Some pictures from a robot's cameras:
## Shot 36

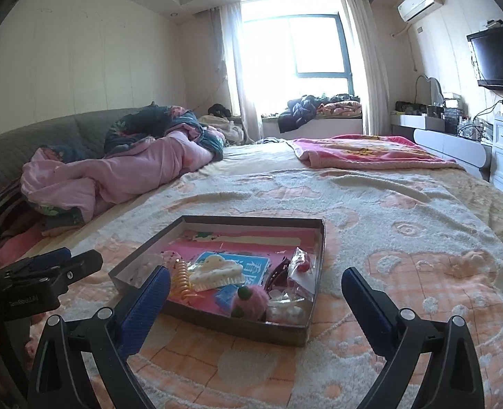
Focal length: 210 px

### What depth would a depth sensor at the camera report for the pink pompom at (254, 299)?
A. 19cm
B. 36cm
A.

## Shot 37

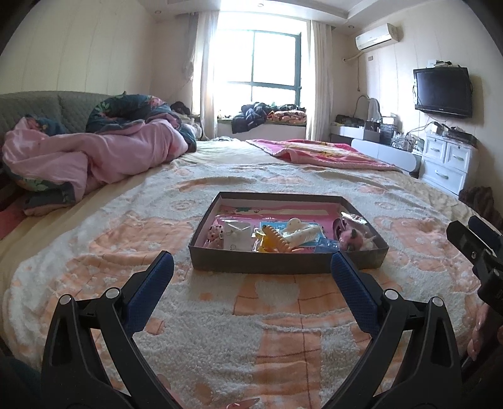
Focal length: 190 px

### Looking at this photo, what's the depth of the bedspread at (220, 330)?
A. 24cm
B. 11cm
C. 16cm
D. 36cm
C.

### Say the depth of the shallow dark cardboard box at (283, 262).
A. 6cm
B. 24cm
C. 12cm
B.

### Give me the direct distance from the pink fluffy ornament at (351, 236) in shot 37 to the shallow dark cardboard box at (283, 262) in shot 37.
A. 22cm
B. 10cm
B.

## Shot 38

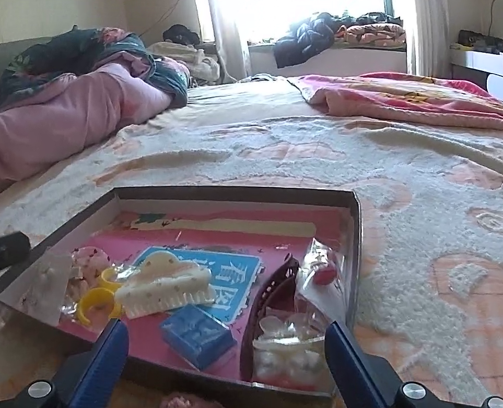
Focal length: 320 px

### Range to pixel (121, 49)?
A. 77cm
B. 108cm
B.

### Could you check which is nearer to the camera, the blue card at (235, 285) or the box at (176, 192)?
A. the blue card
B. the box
A.

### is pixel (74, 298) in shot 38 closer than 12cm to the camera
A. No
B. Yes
A.

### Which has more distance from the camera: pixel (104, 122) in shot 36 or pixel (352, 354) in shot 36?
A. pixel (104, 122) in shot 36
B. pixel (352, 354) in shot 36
A.

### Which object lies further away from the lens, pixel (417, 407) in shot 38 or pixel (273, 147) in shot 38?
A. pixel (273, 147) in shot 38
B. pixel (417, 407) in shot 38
A.

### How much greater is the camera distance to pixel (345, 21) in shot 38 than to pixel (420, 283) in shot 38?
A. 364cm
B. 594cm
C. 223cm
C.

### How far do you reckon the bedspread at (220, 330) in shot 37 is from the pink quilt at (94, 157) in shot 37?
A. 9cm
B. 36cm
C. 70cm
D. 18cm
C.

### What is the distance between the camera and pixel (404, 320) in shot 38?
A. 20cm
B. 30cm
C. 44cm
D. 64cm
A.

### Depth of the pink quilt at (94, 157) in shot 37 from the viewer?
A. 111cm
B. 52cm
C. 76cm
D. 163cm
B.

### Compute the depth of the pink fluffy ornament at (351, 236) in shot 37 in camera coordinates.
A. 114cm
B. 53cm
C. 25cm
C.

